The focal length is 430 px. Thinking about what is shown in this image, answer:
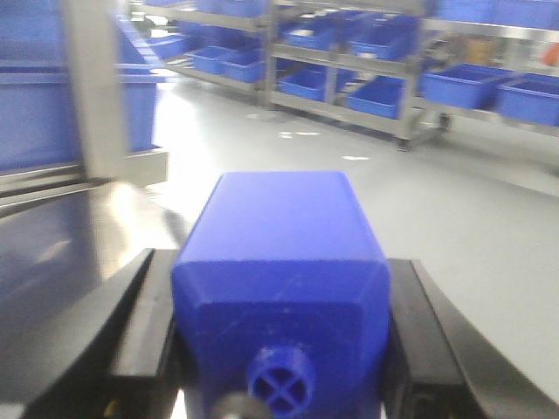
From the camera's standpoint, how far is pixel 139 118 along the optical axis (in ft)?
2.34

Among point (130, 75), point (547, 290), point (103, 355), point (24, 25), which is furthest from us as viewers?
point (547, 290)

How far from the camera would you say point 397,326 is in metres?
0.09

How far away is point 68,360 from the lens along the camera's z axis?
6.8cm

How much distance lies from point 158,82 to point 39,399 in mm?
757

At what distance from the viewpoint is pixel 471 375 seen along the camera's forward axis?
2.76 inches

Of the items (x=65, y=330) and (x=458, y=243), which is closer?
(x=65, y=330)

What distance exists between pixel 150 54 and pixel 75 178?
0.779ft

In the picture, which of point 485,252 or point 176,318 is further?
point 485,252

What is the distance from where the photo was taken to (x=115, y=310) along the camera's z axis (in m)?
0.09

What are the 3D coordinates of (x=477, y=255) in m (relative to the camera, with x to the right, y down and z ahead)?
(0.938, 0.295, 1.947)

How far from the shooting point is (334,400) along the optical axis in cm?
8.4

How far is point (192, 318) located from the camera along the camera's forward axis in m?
0.08

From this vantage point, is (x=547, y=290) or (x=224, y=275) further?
(x=547, y=290)

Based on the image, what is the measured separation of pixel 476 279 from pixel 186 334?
6.445ft

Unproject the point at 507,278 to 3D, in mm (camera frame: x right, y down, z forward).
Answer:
(986, 367, 1785)

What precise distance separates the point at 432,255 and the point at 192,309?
2.06 metres

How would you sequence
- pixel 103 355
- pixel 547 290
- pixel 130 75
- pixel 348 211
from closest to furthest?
pixel 103 355 < pixel 348 211 < pixel 130 75 < pixel 547 290

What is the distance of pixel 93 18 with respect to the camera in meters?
0.62

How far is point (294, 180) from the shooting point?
12.8cm

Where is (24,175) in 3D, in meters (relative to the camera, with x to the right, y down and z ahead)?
(-0.387, -0.024, 0.689)

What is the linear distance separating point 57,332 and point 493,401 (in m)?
0.07
